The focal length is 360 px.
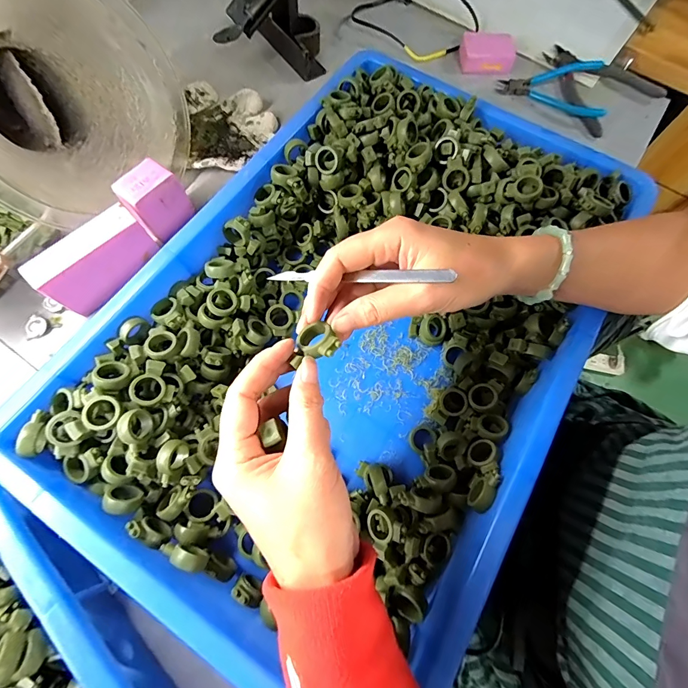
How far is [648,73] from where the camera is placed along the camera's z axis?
0.55 metres

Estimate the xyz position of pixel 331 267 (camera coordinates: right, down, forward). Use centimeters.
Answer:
(-0.8, -5.0, 23.4)

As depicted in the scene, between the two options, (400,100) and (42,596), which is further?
(400,100)

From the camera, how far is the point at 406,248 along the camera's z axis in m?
0.23

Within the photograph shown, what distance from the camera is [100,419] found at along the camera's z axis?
0.29 m

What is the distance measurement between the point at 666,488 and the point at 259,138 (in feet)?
1.81

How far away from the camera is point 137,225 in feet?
1.21

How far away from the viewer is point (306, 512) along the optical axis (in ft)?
0.62

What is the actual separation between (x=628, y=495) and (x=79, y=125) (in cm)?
69.7

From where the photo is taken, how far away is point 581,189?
1.158ft

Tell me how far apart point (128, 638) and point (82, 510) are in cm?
11.0

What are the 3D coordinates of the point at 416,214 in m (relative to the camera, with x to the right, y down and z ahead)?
(0.078, -0.137, 0.375)

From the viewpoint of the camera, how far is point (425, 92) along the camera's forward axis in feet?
1.31

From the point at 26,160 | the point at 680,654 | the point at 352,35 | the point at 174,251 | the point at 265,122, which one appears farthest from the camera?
the point at 352,35

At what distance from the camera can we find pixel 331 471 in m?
0.20

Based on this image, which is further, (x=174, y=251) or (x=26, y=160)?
(x=26, y=160)

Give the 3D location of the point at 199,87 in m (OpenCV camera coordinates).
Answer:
(-0.199, -0.357, 0.497)

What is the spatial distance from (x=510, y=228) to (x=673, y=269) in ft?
0.44

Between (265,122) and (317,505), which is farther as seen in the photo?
(265,122)

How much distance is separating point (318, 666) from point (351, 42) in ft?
2.43

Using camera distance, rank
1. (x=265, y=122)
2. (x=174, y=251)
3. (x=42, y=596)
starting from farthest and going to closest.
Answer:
(x=265, y=122) → (x=174, y=251) → (x=42, y=596)

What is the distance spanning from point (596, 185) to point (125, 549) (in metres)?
0.53

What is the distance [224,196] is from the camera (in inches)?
14.20
